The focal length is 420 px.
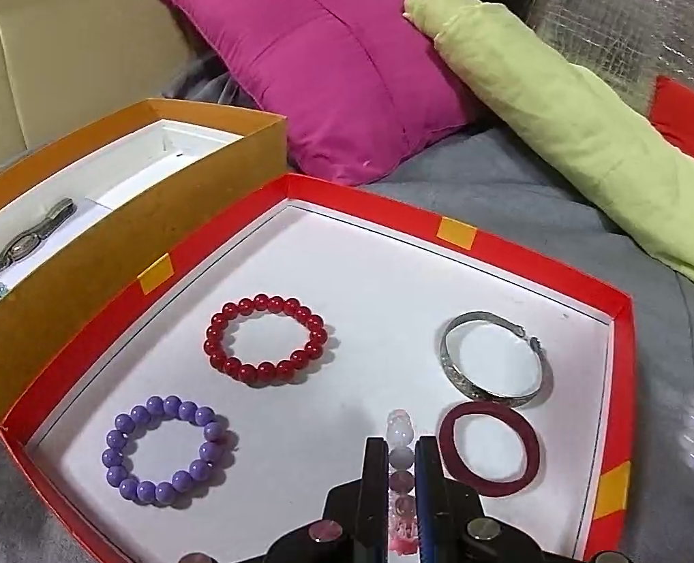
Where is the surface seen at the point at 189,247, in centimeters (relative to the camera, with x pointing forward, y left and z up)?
(25.0, 9.8, 2.3)

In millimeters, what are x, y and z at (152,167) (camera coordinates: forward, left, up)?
(369, 191, 116)

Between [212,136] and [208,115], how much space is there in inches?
1.08

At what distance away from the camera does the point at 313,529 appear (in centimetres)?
7.5

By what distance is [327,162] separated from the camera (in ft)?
1.186

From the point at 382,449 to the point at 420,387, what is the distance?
0.318ft

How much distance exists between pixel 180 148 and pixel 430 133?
0.869ft

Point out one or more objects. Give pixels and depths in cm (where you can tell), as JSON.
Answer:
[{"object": "orange box", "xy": [75, 277], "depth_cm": 20.2}, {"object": "silver bangle", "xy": [494, 357]}, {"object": "pale beaded bracelet", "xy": [400, 444]}, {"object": "dark red ring bangle", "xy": [489, 448]}, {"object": "magenta cushion", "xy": [327, 52], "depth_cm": 37.2}, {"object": "red tray", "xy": [618, 420], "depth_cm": 17.1}]

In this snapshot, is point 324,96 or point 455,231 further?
point 324,96

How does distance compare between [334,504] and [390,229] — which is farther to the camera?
[390,229]

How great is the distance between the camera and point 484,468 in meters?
0.168

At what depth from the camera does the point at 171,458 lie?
16.4cm

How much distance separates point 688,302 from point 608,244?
107 mm

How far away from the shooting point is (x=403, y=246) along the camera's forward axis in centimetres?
29.2

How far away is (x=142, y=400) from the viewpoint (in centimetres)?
18.7

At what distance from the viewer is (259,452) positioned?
171 millimetres

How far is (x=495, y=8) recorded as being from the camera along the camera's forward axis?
0.403 m
